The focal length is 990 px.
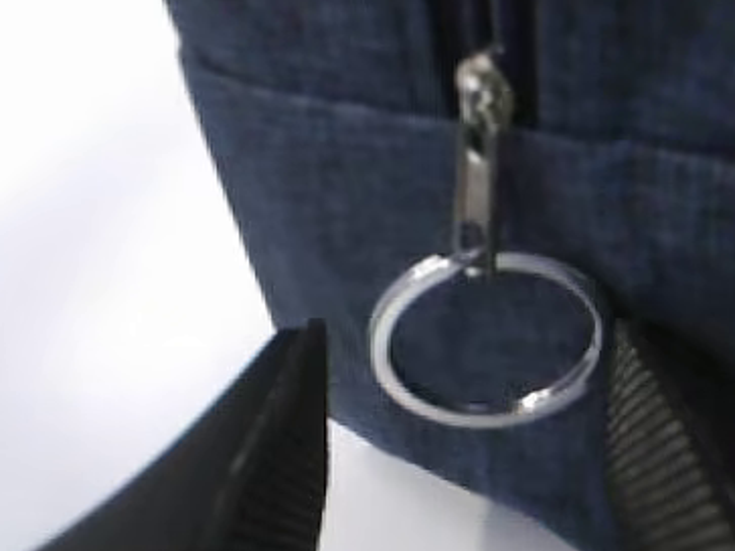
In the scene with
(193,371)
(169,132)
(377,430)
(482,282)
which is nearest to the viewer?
(482,282)

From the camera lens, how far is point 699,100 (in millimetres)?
87

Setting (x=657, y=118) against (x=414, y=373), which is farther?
(x=414, y=373)

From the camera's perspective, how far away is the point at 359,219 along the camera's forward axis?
0.406 feet

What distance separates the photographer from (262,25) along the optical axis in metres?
0.109

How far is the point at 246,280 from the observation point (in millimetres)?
244

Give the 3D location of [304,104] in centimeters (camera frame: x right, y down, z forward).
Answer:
(-0.7, -2.0, 11.4)

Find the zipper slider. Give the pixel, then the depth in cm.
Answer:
(478,100), 9.8 cm

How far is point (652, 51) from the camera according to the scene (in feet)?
0.279

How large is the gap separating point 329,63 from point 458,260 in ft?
0.088

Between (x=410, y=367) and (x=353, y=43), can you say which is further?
(x=410, y=367)

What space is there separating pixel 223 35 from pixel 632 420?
63 mm

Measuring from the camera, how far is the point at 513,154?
102mm

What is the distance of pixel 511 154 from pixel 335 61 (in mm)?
22

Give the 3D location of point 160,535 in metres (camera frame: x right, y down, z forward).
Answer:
(-0.015, 0.019, 0.080)

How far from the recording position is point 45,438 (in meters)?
0.226

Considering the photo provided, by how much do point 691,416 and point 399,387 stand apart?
49 millimetres

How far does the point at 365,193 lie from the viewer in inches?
4.72
